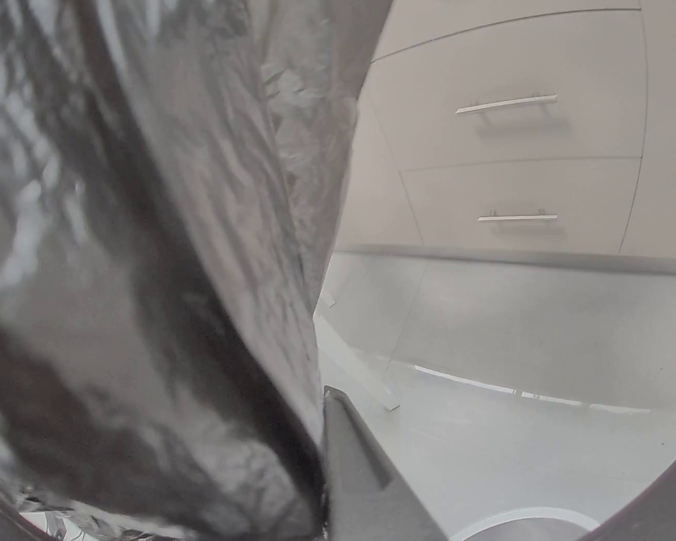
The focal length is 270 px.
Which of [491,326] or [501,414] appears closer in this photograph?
[501,414]

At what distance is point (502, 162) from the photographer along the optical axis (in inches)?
16.44

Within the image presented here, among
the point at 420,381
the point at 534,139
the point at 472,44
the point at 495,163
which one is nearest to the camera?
the point at 472,44

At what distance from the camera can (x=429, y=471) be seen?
0.434 meters

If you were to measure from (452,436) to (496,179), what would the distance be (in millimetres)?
494

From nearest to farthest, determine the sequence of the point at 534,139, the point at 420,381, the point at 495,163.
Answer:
the point at 534,139, the point at 495,163, the point at 420,381

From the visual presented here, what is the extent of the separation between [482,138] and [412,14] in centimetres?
23.2

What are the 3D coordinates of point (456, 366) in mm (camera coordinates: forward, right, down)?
(553, 261, 212)

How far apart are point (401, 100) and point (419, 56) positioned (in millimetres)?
86

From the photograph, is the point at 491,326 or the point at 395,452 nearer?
the point at 395,452

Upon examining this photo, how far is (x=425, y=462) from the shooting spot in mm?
450

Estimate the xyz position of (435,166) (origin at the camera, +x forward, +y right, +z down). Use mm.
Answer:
(496, 198, -203)

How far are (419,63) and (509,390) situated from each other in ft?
2.019

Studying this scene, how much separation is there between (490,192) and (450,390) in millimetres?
409

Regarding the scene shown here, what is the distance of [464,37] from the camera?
28.7cm

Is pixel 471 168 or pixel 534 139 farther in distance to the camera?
pixel 471 168

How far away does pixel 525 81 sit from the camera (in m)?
0.293

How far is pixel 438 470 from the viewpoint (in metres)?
0.427

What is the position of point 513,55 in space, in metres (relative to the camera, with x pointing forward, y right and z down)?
(0.273, 0.259, -0.295)

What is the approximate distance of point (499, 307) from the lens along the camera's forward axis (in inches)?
23.27

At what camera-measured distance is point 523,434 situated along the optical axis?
0.399 m

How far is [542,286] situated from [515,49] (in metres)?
0.515

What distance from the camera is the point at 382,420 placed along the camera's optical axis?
0.547m
